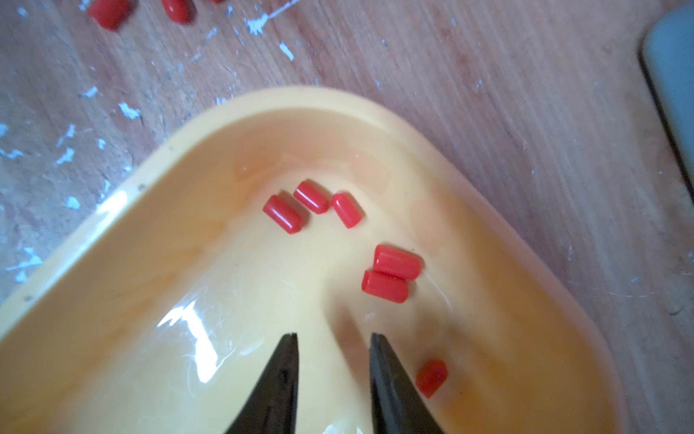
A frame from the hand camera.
If you want to line up with the shallow yellow plastic storage box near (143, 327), is it a left or a right move?
My answer: left.

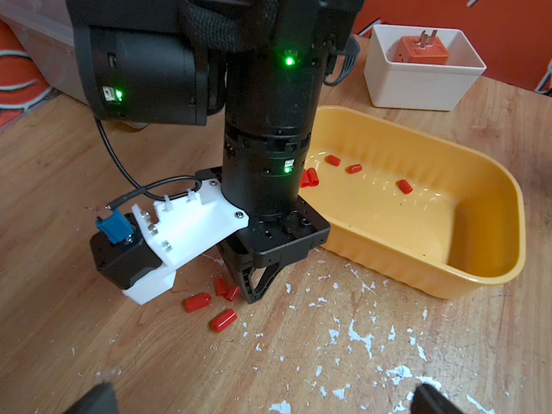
If you want to line up with the yellow tray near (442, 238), is it a left or a right move?
My answer: right.

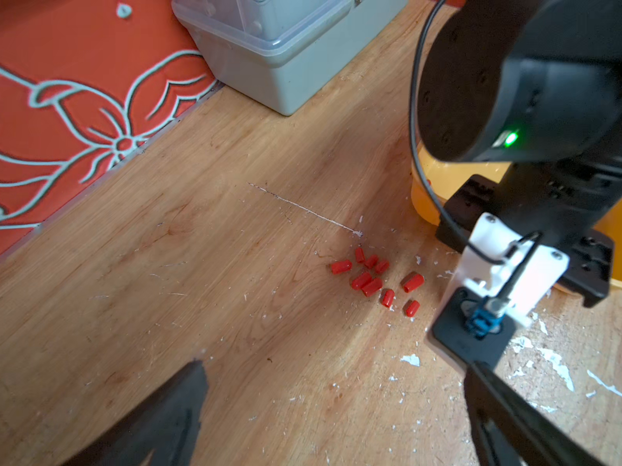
If you want to line up with the storage box near (276, 47), is it a left or a right move?
My answer: left.

